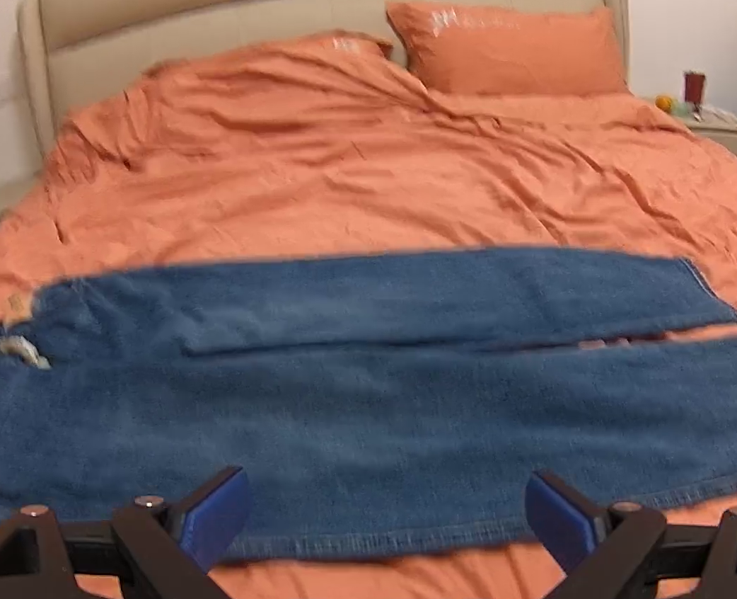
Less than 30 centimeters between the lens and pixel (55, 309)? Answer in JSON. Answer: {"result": false}
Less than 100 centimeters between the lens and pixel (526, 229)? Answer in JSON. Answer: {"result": true}
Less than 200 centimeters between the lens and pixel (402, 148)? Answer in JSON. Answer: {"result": true}
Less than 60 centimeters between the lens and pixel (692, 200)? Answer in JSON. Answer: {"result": false}
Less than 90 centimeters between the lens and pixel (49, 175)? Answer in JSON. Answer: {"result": false}
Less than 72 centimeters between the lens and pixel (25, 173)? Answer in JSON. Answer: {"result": false}
